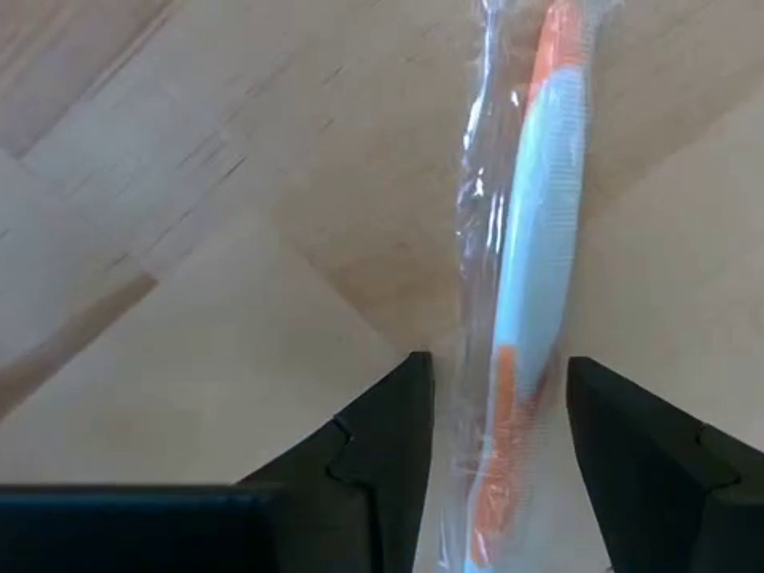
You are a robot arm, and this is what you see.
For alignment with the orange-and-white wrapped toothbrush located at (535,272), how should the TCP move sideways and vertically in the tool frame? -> Right 0.6 centimetres and up 2.4 centimetres.
